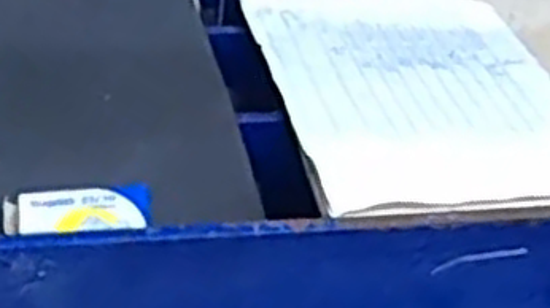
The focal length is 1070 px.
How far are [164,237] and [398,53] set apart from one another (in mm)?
281

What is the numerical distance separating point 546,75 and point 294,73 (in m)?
0.191

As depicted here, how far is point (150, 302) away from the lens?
0.634m

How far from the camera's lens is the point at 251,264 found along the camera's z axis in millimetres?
622

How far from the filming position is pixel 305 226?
0.608 meters

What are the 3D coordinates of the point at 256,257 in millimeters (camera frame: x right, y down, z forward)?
(-10, 60, 620)

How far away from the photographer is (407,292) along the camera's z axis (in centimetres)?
65.8

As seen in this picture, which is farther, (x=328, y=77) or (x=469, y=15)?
(x=469, y=15)

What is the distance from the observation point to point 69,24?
812 millimetres

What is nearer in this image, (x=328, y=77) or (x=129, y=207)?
(x=129, y=207)

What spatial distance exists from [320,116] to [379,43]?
0.366 feet

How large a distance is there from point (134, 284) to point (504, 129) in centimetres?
27.5

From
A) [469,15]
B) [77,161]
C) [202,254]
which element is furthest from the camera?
[469,15]

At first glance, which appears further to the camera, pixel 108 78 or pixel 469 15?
pixel 469 15

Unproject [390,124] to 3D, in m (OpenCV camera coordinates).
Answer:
(0.079, -0.020, 0.724)

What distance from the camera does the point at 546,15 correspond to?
2.871 feet

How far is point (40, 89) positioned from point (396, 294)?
28.4 centimetres

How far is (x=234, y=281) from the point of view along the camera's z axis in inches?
24.78

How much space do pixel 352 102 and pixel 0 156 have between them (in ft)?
0.765

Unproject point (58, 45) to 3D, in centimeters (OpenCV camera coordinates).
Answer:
(-15.7, -7.9, 79.0)

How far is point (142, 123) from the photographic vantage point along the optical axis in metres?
0.735

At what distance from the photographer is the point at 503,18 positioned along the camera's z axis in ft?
2.879

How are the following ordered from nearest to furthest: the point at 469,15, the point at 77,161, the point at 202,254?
the point at 202,254 → the point at 77,161 → the point at 469,15
